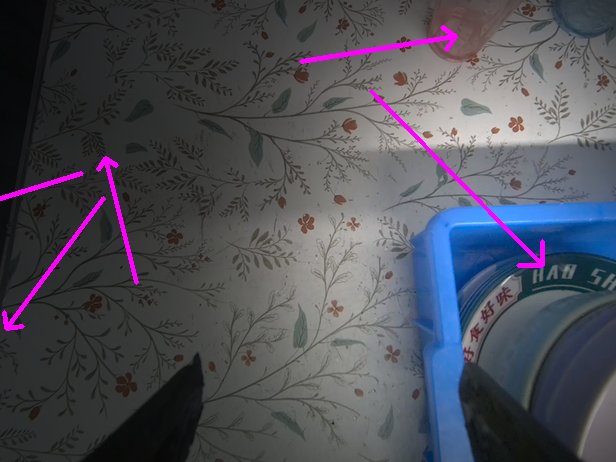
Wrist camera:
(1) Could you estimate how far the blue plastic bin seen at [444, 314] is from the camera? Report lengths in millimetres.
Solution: That's 167 mm.
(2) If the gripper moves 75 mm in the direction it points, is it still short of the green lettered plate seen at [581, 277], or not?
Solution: yes
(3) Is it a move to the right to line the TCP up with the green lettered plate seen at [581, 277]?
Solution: yes
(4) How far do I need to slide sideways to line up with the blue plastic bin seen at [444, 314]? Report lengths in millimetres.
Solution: Approximately 70 mm to the right.
